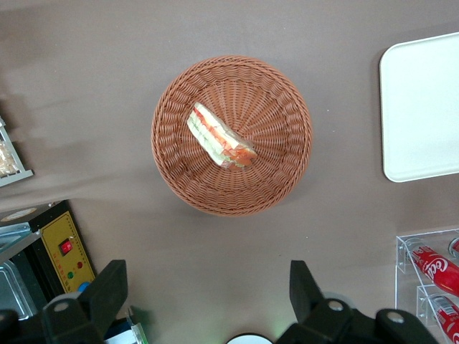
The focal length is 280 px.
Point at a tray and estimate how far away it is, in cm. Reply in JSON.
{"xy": [423, 107], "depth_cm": 53.2}
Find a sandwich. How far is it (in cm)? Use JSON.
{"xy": [220, 136], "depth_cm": 44.9}
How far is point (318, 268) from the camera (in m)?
0.63
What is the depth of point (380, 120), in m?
0.54
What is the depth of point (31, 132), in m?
0.56
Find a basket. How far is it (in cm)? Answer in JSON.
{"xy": [279, 172], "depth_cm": 55.0}
